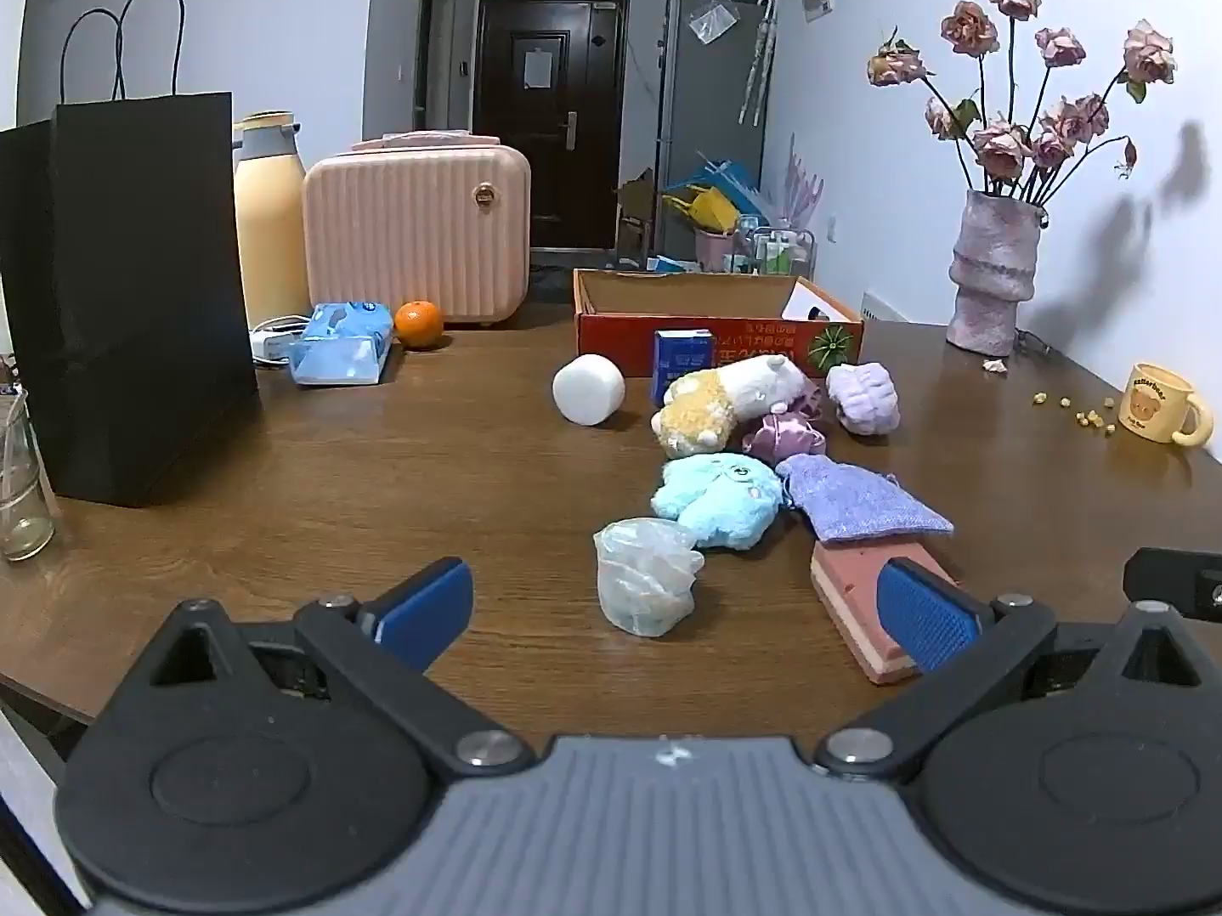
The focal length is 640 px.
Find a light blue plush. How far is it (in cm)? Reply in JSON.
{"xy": [724, 497], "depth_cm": 42.6}
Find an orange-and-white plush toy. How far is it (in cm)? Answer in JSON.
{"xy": [705, 404], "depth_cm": 51.1}
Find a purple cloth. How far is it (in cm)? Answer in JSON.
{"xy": [847, 500], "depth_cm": 41.5}
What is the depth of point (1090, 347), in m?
0.89
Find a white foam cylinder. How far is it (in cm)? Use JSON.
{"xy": [587, 386], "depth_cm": 56.5}
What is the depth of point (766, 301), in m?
0.92
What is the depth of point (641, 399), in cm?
64.0
